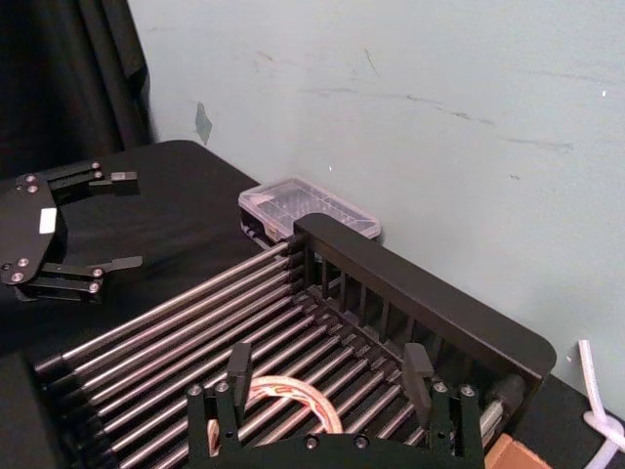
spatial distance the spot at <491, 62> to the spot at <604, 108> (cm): 7.7
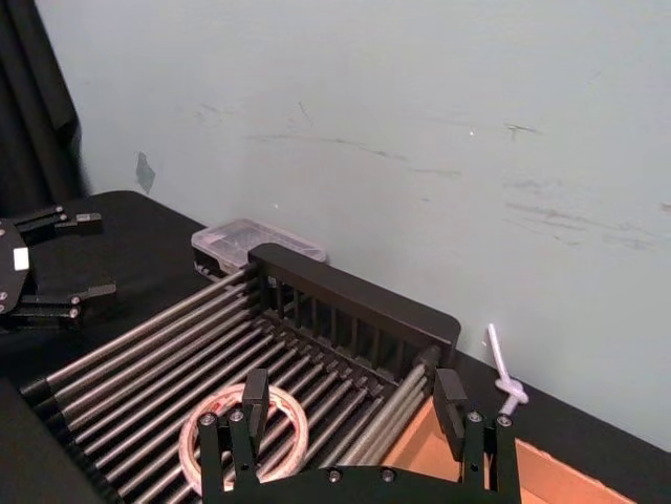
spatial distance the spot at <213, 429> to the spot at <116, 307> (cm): 38.4
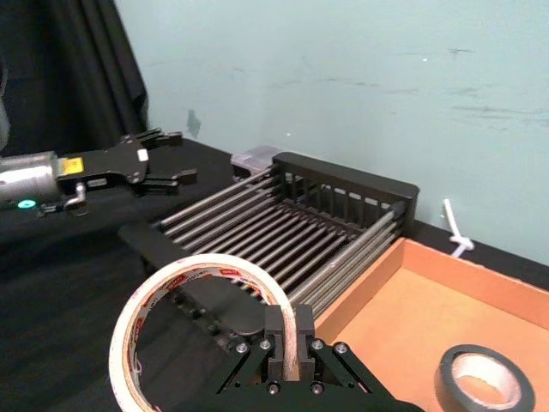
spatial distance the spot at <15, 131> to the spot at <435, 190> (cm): 102.0
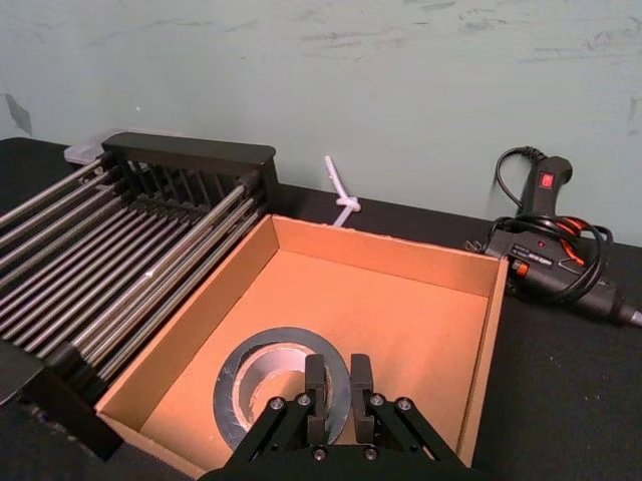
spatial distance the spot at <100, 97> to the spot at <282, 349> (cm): 53.7
